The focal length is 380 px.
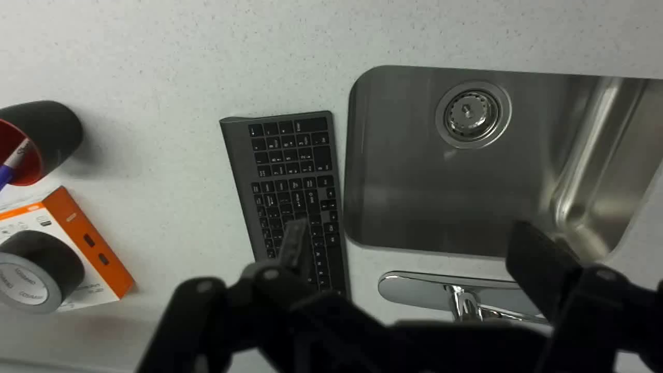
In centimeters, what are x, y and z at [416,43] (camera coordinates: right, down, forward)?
(9.0, -15.6, 41.0)

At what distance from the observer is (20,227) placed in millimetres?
543

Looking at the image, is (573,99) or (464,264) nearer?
(573,99)

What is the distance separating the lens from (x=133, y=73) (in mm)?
459

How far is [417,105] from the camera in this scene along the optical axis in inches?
17.80

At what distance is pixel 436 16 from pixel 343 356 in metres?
0.395

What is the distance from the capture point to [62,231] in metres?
0.540

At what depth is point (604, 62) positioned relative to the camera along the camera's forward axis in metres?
0.401

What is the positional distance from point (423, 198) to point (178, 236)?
1.210ft

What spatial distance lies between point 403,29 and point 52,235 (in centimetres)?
55.1

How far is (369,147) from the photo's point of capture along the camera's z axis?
1.595 ft

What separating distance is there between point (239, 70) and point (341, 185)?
189mm

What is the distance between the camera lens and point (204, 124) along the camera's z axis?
48.3 cm

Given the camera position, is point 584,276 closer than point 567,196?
Yes

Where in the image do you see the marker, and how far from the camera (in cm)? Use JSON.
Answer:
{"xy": [15, 158], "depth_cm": 45.3}

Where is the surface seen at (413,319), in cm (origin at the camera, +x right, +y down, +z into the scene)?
(13.1, 21.5, 62.0)

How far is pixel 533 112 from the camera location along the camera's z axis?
44.5 cm

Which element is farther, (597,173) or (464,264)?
(464,264)
